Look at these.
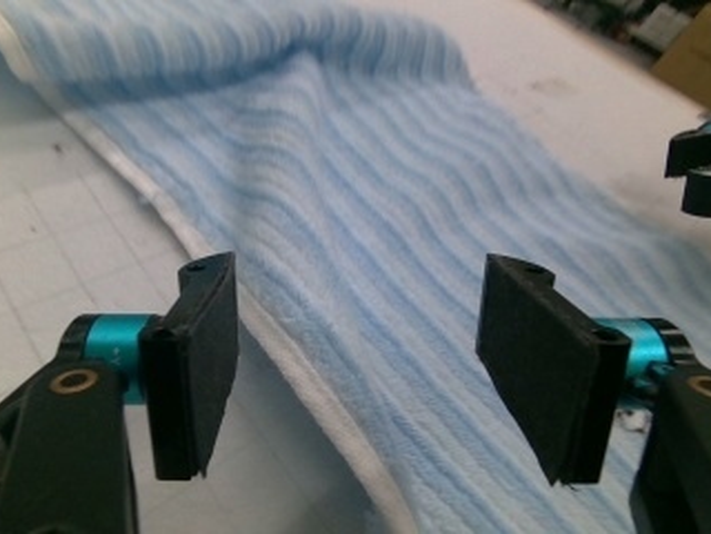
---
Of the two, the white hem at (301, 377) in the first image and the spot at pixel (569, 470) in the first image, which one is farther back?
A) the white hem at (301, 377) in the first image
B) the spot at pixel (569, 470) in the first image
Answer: A
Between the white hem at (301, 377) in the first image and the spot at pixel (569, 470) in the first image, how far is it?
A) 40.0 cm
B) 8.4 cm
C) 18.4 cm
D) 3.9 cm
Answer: B
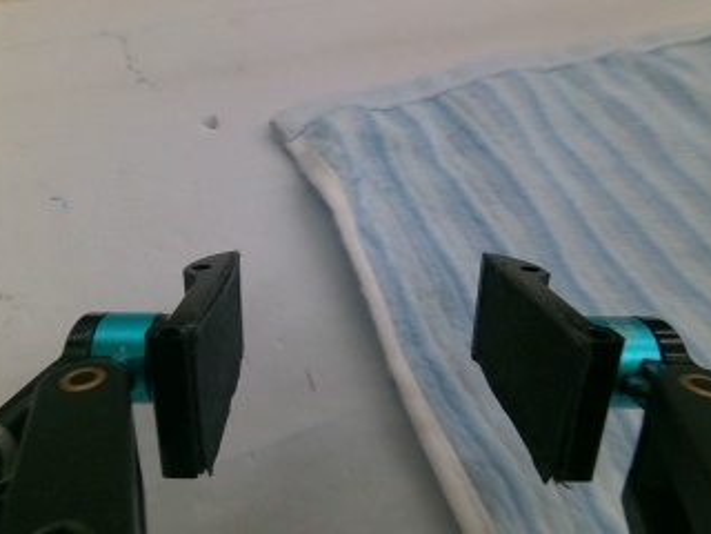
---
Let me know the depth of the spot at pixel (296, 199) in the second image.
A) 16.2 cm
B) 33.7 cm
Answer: A
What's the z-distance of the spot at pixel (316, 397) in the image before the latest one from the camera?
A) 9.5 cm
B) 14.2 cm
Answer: B
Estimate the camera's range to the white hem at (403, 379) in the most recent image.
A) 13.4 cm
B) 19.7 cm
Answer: A
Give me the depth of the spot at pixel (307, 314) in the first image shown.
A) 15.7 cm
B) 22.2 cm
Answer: A
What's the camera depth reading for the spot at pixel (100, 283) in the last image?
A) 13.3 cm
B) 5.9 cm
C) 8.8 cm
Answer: A
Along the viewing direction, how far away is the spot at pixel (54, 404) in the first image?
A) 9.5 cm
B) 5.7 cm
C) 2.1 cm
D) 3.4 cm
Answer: B
